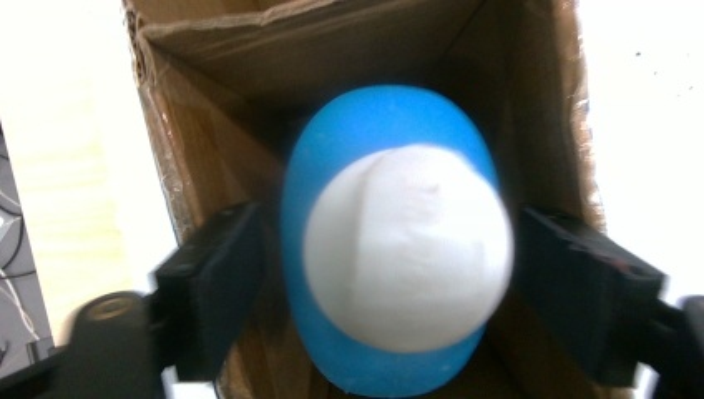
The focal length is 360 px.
depth reading for pixel (x=108, y=263) = 10.9 inches.
depth to pixel (x=625, y=97) = 9.4 inches.
depth of pixel (x=648, y=251) = 9.7 inches.
depth of pixel (x=27, y=225) = 11.0 inches.
pixel (x=668, y=231) depth from viewpoint = 9.6 inches.
more distant: pixel (x=369, y=77) or pixel (x=399, y=52) = Pixel (x=369, y=77).
